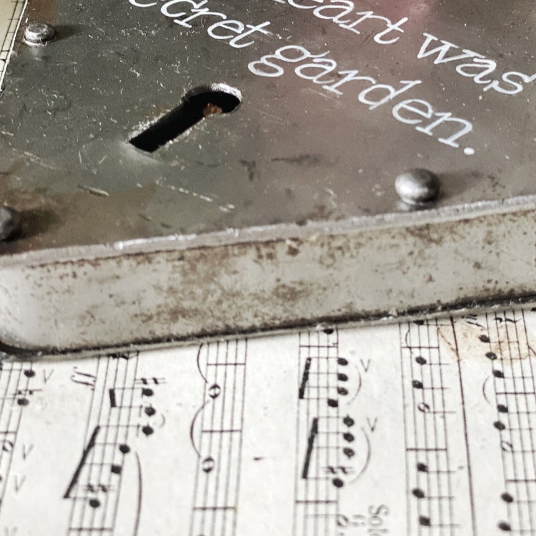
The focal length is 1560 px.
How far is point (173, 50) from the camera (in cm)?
26.9
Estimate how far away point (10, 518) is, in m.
0.231
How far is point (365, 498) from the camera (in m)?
0.234
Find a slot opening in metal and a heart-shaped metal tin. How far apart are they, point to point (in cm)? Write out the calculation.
Slot opening in metal: at (187, 115), depth ≈ 26.3 cm
Heart-shaped metal tin: at (310, 139), depth ≈ 25.0 cm
Gap in the image plane ≈ 2.1 cm
Depth gap = 26.3 - 25.0 = 1.3 cm
Total distance = √(gap in the image plane² + depth gap²) = √(2.1² + 1.3²) = 2.5 cm
